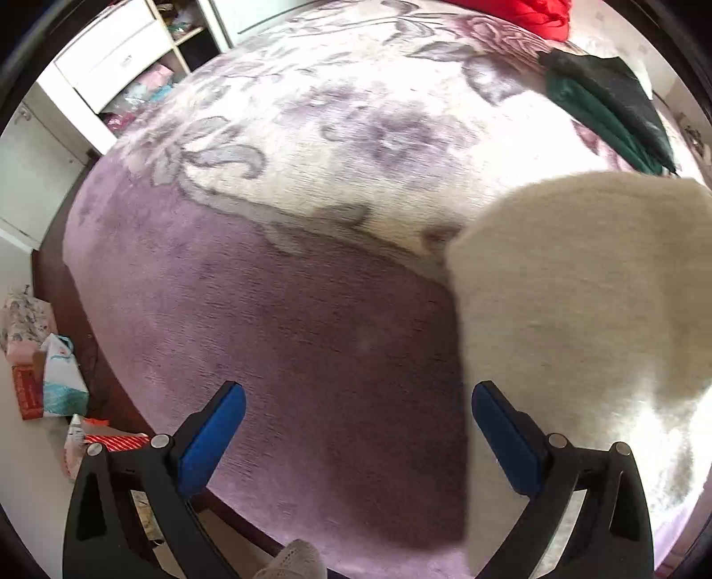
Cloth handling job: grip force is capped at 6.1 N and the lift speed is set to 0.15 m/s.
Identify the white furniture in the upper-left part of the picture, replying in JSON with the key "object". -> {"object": "cabinet with drawers and open shelves"}
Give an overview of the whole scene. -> A two-fingered gripper with blue pads is held over a bed with a purple and cream cover, and a beige cloth lies on the right. Dark and red fabric items sit at the far side of the bed. White furniture with drawers stands at the upper left, and assorted bags and packages are on the floor to the left.
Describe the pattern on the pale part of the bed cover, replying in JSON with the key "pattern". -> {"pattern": "floral, with large flowers and leaves"}
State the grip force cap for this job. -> 6.1 N
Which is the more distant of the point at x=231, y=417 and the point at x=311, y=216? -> The point at x=311, y=216
